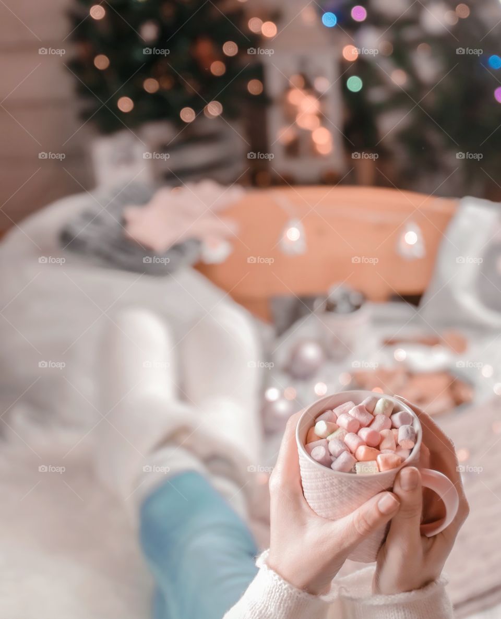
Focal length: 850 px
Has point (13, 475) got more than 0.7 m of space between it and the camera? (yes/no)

Yes.

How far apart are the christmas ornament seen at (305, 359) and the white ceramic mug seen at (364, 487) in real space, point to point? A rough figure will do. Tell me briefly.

Around 0.64 m, point to point.

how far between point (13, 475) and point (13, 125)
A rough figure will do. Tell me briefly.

Best guess: 0.49 m.

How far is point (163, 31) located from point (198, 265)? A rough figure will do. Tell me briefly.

I get 0.33 m.

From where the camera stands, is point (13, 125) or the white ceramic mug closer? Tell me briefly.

The white ceramic mug, it seems.

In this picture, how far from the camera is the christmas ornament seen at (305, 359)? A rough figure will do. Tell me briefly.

About 1.16 m from the camera.

